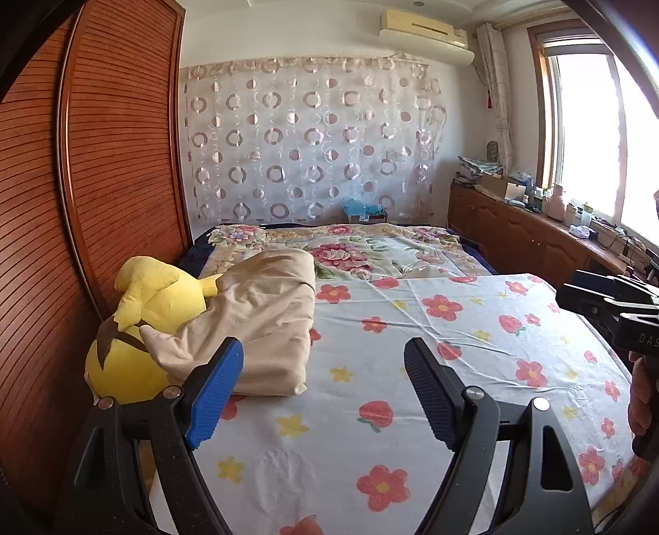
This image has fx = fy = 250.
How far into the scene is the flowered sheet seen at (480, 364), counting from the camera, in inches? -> 10.1 in
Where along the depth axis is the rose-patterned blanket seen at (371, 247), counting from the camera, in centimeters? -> 122.7 cm
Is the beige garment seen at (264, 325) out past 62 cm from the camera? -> no
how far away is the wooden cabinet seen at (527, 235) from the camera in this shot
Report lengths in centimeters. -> 119.9 cm
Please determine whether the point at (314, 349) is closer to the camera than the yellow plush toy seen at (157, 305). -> yes
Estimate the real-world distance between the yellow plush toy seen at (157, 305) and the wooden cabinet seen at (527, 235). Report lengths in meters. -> 1.827 m
